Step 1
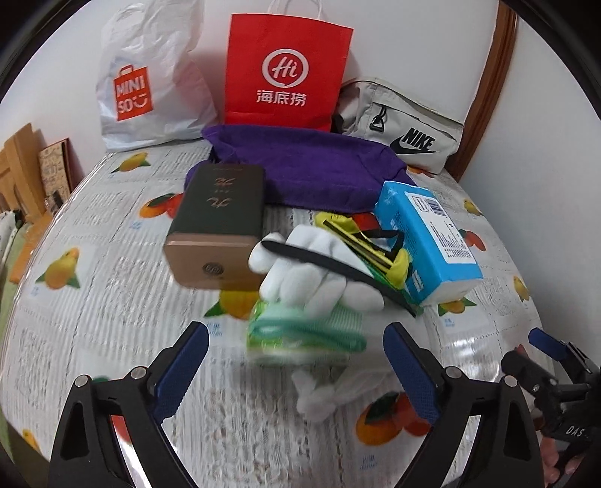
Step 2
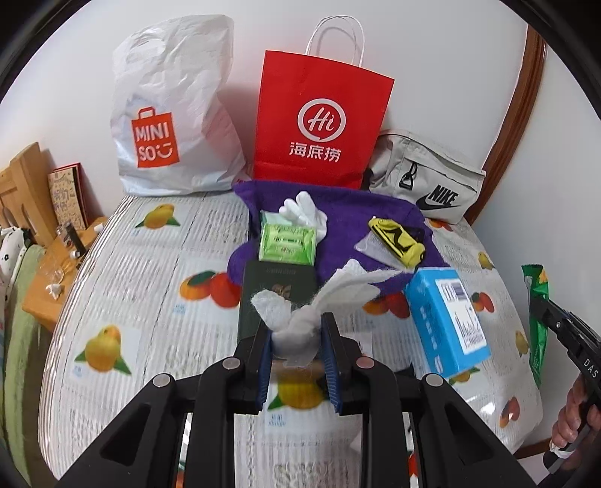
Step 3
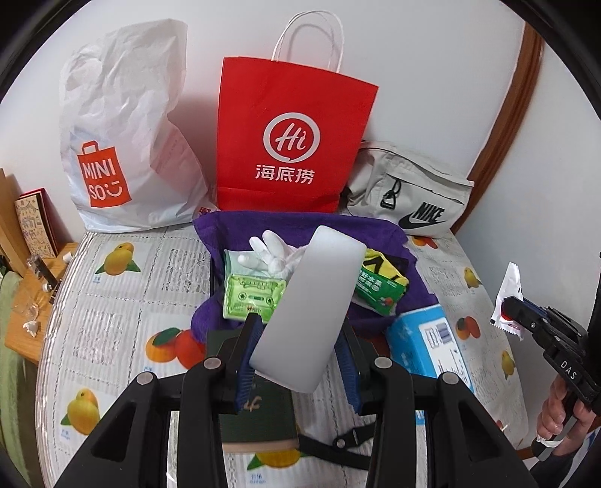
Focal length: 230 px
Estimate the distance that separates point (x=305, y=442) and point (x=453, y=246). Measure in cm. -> 58.7
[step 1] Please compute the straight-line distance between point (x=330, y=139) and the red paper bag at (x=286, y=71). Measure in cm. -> 16.7
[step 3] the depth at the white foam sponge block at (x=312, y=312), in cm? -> 9.4
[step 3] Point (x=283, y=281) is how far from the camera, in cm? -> 27.8
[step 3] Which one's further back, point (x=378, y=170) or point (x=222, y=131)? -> point (x=378, y=170)
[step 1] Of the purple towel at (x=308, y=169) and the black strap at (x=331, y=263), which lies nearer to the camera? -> black strap
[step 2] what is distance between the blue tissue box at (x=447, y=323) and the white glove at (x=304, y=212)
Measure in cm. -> 25.5
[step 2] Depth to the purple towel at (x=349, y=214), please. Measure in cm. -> 43.2
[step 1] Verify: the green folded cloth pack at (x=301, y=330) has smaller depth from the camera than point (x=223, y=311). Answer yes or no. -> yes
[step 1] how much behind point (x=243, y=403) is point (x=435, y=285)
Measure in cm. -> 5.0
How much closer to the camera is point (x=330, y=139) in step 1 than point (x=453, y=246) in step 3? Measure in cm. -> 11.3
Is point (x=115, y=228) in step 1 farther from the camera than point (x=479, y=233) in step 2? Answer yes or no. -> no
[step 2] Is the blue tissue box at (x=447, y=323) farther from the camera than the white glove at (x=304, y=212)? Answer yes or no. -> no
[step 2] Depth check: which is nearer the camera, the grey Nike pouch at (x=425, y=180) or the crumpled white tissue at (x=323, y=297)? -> crumpled white tissue
